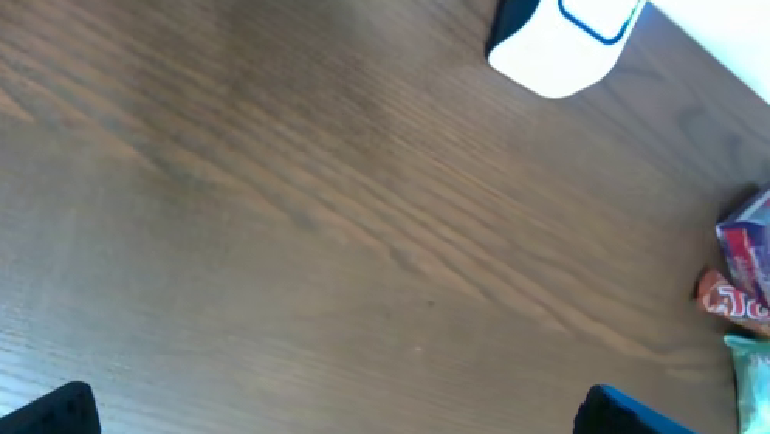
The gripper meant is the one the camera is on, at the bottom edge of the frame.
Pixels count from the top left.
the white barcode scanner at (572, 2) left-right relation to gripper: right
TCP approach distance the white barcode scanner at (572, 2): 0.32 m
